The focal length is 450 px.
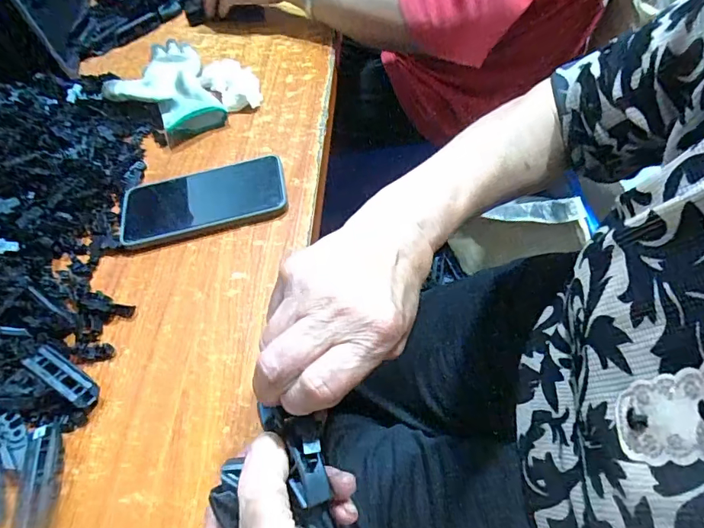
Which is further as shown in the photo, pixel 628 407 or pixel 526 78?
pixel 526 78

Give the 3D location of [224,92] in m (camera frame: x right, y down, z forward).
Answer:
(-0.157, -0.212, 0.549)

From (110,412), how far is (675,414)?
37.0cm

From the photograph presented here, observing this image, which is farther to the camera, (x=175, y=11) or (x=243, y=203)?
(x=175, y=11)

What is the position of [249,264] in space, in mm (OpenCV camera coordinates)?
(-93, 0, 413)

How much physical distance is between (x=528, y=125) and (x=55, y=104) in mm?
531

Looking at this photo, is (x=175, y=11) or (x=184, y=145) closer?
(x=184, y=145)

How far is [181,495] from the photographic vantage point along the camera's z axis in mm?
317

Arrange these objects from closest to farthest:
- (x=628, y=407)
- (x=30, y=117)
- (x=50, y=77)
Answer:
(x=628, y=407) → (x=30, y=117) → (x=50, y=77)

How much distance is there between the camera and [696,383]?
0.685ft

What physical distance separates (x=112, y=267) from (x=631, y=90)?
1.484ft

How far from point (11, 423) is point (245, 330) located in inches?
7.26

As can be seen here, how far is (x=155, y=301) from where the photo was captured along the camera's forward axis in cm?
40.7

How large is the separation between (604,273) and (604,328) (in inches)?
1.25

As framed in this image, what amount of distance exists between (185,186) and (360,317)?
1.040 ft

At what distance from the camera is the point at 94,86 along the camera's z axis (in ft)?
1.90

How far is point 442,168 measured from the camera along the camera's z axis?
32.6cm

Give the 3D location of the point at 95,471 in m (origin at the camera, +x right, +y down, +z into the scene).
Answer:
(-0.186, 0.149, 0.335)

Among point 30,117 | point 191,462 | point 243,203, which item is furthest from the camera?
point 30,117

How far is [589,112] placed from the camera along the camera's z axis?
314mm

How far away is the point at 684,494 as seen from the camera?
203mm

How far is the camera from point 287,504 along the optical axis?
0.23 meters

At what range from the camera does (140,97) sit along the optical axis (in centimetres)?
53.7
